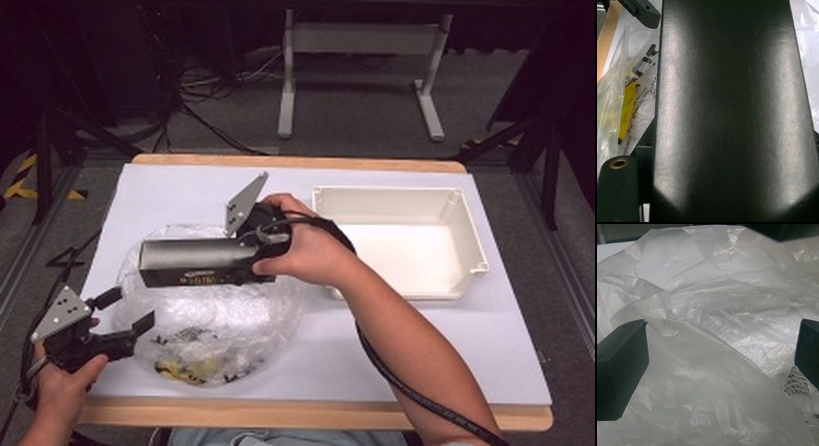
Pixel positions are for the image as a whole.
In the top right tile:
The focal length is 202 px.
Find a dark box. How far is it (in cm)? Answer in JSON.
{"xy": [732, 103], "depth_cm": 7.2}
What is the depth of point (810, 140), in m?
0.07
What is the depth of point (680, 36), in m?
0.08
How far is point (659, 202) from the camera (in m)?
0.06
